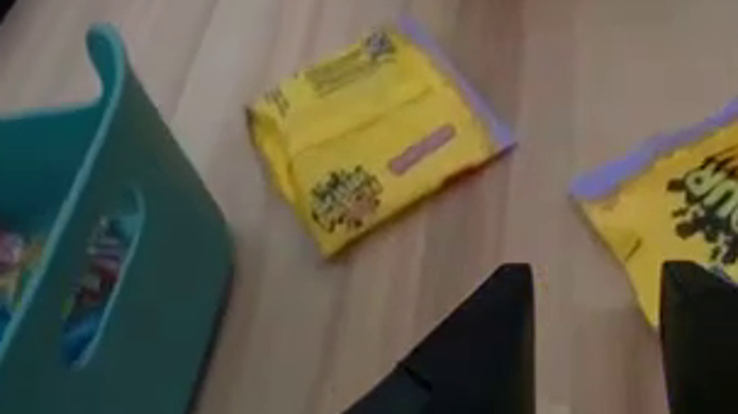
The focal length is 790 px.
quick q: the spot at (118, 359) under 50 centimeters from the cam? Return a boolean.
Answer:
True
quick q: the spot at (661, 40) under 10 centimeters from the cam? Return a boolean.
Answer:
False
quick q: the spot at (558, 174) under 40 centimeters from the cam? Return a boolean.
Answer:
True
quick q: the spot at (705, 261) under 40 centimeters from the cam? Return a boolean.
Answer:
True
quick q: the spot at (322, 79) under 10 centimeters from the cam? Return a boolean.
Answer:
False
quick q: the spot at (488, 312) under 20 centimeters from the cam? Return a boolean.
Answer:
True
